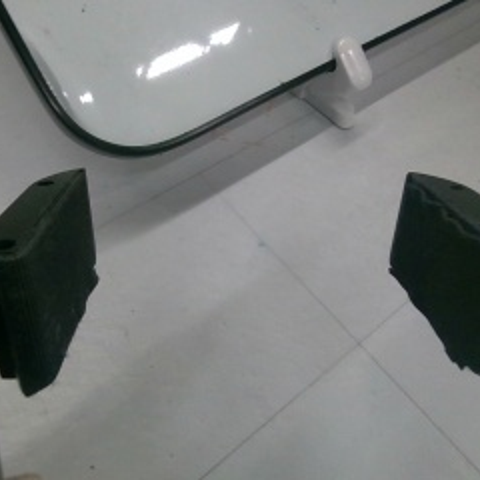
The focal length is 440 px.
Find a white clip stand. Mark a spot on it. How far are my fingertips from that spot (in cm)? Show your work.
Where the fingertips would meet: at (237, 221), depth: about 10.8 cm
White clip stand: at (331, 91), depth: about 19.1 cm
Ahead = object depth - fingertip depth = 19.1 - 10.8 = 8.3 cm
Right of the fingertips: about 4.5 cm
Down from the fingertips: about -6.1 cm
Total distance = sqrt(ahead^2 + right^2 + down^2) = sqrt(8.3^2 + 4.5^2 + (-6.1)^2) = 11.2 cm
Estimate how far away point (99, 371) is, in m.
0.14
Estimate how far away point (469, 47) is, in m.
0.24
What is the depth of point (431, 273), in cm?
9.4
